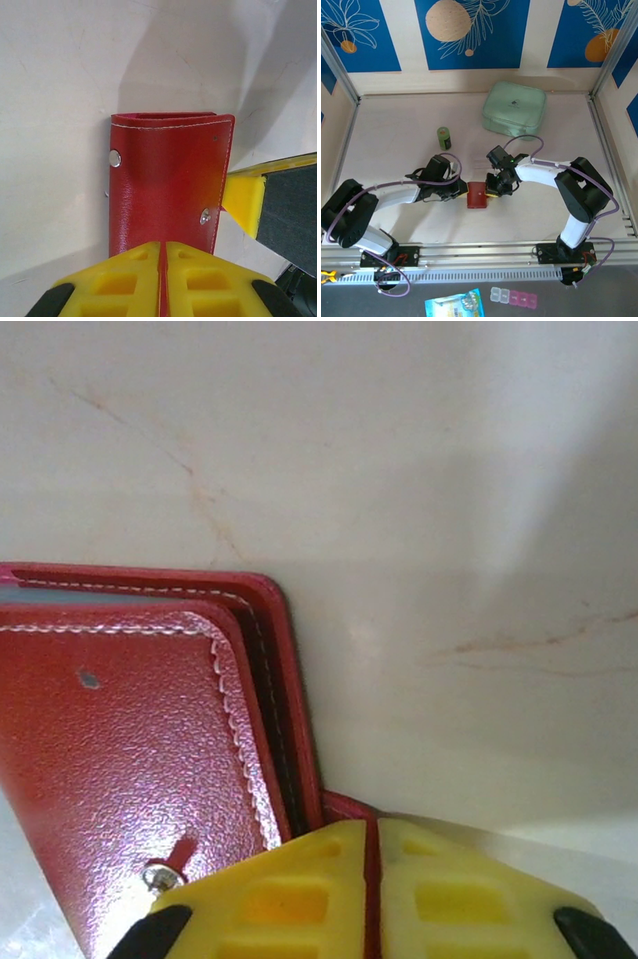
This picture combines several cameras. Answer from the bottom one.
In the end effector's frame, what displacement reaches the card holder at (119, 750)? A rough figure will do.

left: 42 millimeters, then up: 18 millimeters, then forward: 3 millimeters

